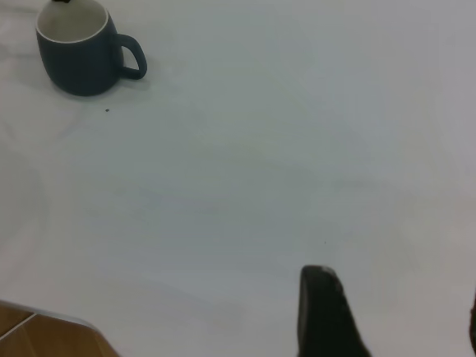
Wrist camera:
Check whether the cup at 80,42 measures more than 0.04 m from side to side.
A: No
B: Yes
-> B
